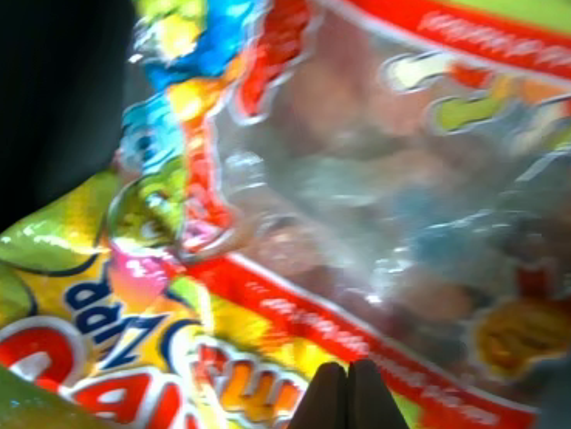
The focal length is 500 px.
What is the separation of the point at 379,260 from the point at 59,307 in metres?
0.075

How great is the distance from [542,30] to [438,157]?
0.089ft

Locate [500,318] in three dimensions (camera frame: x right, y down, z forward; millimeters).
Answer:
(43, 21, 96)

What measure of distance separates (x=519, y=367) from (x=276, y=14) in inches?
3.35

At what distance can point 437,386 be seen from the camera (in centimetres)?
10.3

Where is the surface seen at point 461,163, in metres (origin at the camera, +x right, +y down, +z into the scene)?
(0.033, -0.009, 0.090)

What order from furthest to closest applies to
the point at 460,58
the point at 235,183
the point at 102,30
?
1. the point at 102,30
2. the point at 235,183
3. the point at 460,58

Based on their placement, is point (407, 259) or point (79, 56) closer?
point (407, 259)

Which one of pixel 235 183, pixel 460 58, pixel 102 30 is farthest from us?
pixel 102 30

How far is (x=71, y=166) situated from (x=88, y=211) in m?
0.018

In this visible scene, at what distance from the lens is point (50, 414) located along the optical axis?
12.2 cm

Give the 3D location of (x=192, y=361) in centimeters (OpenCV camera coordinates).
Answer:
(-2.0, 3.3, 11.6)

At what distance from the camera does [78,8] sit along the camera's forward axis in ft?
0.392

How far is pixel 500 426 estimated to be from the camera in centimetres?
10.3

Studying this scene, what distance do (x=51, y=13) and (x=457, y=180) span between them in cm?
9.4

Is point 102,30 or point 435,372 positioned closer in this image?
point 435,372

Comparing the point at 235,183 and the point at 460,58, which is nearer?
the point at 460,58

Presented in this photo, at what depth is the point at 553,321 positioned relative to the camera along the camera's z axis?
0.095m

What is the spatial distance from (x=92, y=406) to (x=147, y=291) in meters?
0.031

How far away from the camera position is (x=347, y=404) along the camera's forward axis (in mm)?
75

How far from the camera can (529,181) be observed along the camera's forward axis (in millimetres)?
87

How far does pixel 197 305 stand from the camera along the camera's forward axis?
114 mm

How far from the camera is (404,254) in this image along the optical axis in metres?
0.098
